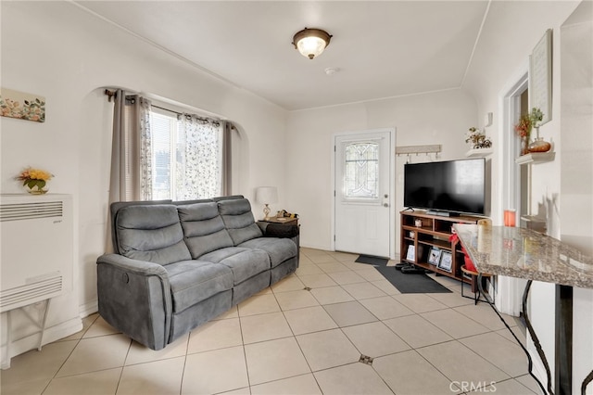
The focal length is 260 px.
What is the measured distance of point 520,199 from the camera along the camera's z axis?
2531mm

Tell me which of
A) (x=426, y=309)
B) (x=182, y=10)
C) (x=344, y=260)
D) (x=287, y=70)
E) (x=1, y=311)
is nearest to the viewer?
(x=1, y=311)

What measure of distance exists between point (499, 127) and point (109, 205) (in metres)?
3.91

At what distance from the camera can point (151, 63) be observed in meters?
2.80

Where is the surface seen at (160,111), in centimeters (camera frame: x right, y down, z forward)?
(-165, -104, 320)

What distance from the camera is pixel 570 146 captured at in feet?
4.54

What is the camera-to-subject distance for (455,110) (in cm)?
390

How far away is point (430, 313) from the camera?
256cm

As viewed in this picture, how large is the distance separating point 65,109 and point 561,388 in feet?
11.6

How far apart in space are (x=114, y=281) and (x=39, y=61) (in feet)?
5.88

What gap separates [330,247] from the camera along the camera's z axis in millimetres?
4887

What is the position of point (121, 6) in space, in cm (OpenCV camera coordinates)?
(-140, -153, 211)

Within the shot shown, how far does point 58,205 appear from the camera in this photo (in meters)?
1.99

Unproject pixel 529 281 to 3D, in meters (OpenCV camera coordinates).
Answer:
(1.03, 0.37, 1.16)

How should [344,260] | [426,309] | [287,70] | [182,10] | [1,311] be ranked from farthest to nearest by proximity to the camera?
[344,260]
[287,70]
[426,309]
[182,10]
[1,311]

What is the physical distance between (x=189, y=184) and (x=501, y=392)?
360 cm

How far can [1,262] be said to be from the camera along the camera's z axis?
168 cm

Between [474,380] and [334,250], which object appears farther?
[334,250]

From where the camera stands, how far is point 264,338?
216cm

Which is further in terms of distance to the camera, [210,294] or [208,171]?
[208,171]

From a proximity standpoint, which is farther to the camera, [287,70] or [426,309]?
[287,70]

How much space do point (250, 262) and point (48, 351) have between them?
1.65 meters

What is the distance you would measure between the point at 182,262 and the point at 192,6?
2.22 meters
